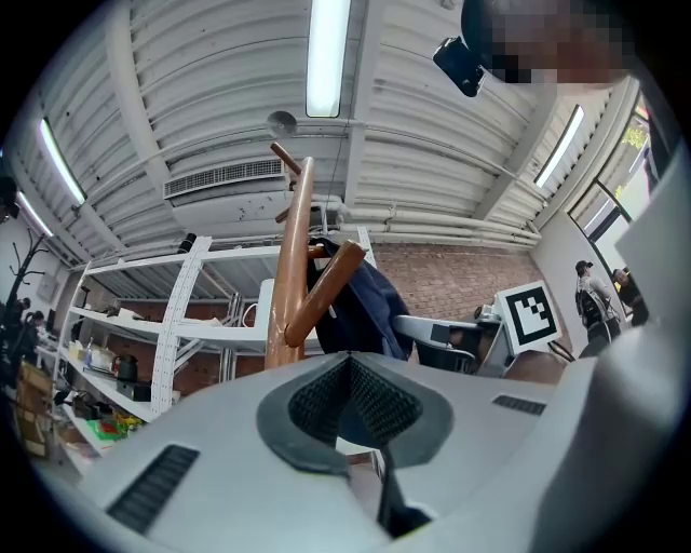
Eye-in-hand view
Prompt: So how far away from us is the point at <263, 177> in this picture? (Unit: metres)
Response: Approx. 1.10 m.

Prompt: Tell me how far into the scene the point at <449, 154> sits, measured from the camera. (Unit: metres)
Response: Approx. 1.30 m.

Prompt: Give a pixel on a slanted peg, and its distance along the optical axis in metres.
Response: <325, 285>, 0.11 m

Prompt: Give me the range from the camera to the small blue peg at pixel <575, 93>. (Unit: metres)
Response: There isn't a small blue peg in this view.

